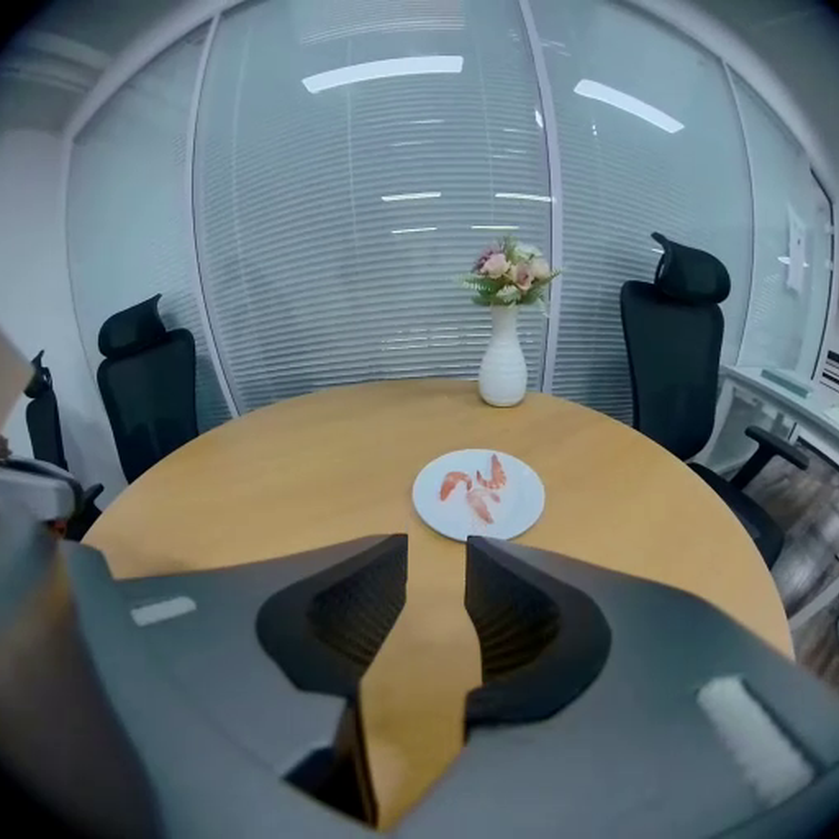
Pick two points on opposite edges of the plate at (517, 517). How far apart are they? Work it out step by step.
True size ≈ 15.1 cm
Edge pixels: (412, 495), (544, 495)
Apparent size = 544 - 412 = 132 px
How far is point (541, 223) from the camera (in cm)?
55.0
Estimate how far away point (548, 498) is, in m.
0.267
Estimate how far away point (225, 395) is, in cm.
73.8
